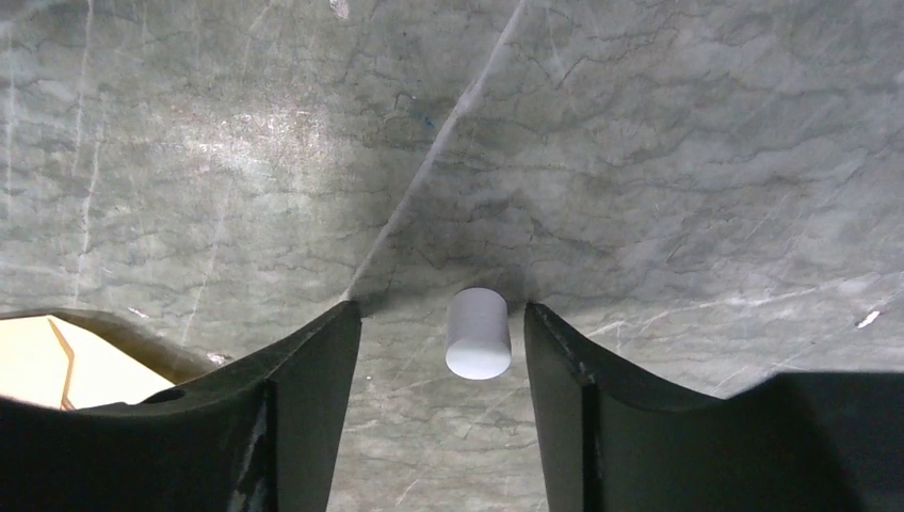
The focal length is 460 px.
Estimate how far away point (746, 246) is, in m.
0.137
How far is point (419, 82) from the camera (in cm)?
10.8
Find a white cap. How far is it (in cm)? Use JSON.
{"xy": [479, 341], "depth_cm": 13.3}
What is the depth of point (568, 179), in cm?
12.4
